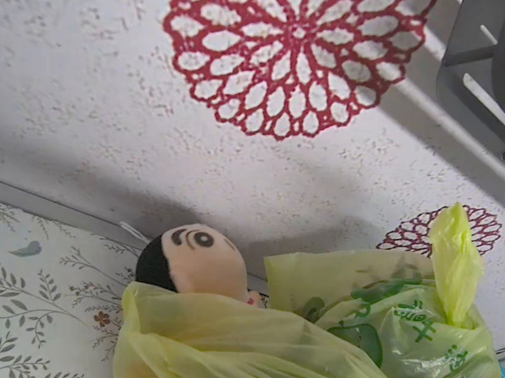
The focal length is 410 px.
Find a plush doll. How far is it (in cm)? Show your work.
Location: (195, 260)
Endpoints: (141, 251), (245, 266)
Apparent size = √((245 − 141)² + (266 − 251)²) = 105 px
Physical size ≈ 10.2 cm
Depth = focal length × physical size / apparent size = 410 × 10.2 / 105 = 39.8 cm
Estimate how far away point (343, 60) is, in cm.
31.7
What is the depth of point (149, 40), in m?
0.28
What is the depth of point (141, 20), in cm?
27.1
